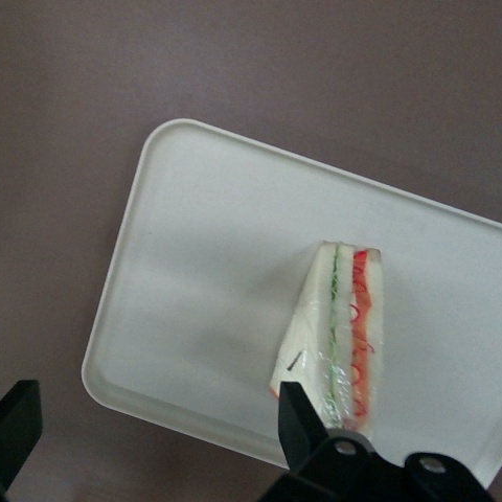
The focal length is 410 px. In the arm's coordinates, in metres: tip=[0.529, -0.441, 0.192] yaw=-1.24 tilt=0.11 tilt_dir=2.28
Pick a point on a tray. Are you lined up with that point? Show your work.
Tray: pixel (230, 213)
Spot straight below the gripper: (199, 272)
Error right in the image ≈ 0.026 m
Error up in the image ≈ 0.050 m
Image right, in the arm's axes = (cos(yaw), sin(yaw)) = (cos(-1.24), sin(-1.24)) = (0.325, -0.946)
Image up, in the arm's axes = (-sin(yaw), cos(yaw)) = (0.946, 0.325)
Move = error right * image right + error up * image up = 0.026 * (0.325, -0.946) + 0.050 * (0.946, 0.325) = (0.056, -0.008) m
Goal = tip + move = (0.529, -0.441) + (0.056, -0.008) = (0.585, -0.449) m
Length of the move = sqrt(0.056^2 + (-0.008)^2) = 0.057 m
Lined up (within 0.02 m)? 0.057 >= 0.02, so no
